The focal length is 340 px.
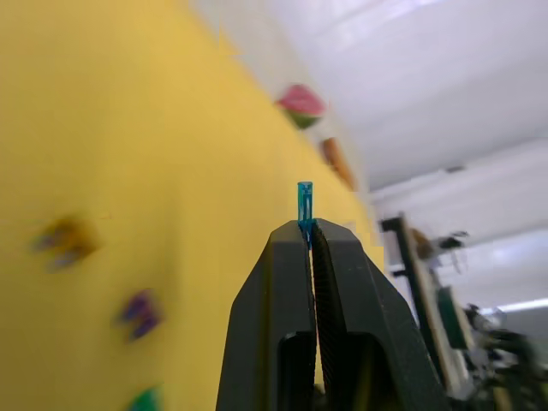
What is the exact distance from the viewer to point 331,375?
0.065 metres

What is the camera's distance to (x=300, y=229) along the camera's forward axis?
0.307 feet

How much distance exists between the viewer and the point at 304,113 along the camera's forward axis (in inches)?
19.07

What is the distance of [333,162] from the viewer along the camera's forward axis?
58.4cm

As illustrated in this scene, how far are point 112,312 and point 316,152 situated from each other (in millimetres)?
432

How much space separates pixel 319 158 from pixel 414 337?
492 mm

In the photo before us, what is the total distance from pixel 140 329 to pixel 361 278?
0.397 ft

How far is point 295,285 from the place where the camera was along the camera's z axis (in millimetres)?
65

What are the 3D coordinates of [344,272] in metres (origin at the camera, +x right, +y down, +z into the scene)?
(0.014, 0.013, 0.068)

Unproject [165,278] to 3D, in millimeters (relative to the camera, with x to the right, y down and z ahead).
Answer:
(-56, 37, 174)

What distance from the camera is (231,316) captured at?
0.066 metres

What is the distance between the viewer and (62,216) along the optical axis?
0.444ft

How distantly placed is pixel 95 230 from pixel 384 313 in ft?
0.426

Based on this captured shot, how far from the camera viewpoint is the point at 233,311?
66mm

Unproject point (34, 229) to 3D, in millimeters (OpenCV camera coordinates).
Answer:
(-90, 8, 125)

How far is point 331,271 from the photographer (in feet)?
0.228
